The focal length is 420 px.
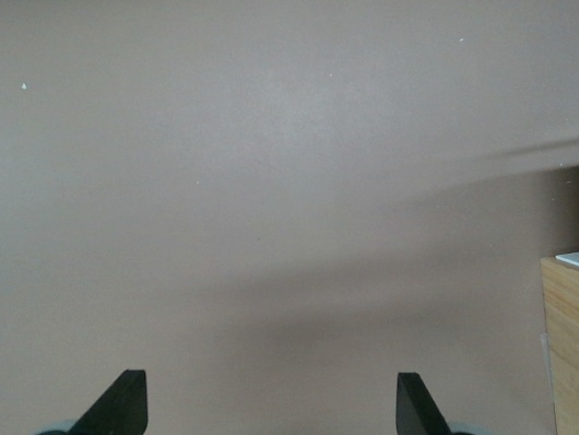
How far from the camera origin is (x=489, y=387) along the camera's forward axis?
579mm

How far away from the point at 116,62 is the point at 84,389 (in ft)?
1.516

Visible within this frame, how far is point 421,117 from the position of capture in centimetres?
54.9

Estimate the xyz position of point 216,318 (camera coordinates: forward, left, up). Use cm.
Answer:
(59.3, 10.1, -14.1)

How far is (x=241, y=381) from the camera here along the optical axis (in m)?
0.600

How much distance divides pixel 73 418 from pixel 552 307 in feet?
2.275

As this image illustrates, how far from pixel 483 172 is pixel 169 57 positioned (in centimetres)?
44.0

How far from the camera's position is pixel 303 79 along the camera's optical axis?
21.76 inches

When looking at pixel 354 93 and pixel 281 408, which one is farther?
pixel 281 408

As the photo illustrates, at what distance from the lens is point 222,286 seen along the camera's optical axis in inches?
23.13

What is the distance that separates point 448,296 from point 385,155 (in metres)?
0.211

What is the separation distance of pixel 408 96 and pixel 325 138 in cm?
12.0

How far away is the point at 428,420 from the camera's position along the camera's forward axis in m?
0.116

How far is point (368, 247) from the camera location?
570 millimetres

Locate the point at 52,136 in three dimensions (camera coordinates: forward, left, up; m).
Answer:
(0.581, 0.322, 0.111)

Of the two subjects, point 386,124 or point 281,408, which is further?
point 281,408

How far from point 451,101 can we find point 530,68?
108 mm

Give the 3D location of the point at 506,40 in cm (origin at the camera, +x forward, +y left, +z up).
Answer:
(53.4, -27.9, 22.7)

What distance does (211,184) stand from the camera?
22.60 inches

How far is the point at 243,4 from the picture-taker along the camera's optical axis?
548 millimetres
